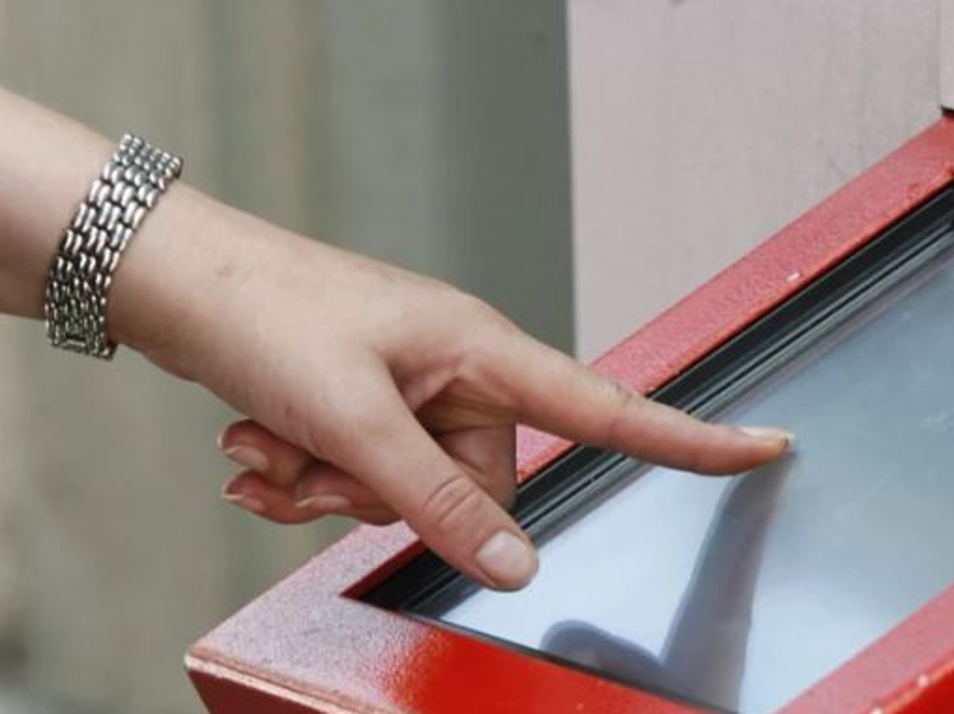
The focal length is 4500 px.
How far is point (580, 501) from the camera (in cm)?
118.8
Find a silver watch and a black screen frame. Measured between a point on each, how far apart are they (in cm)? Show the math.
Silver watch: pixel (101, 243), depth ≈ 113.4 cm
Black screen frame: pixel (838, 303), depth ≈ 121.3 cm
Difference across the image ≈ 18.6 cm
Depth difference = 121.3 − 113.4 = 7.9 cm
Straight-line distance = √(difference across the image² + depth difference²) = √(18.6² + 7.9²) = 20.2 cm
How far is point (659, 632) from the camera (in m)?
1.115
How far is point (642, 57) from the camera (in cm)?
141.8
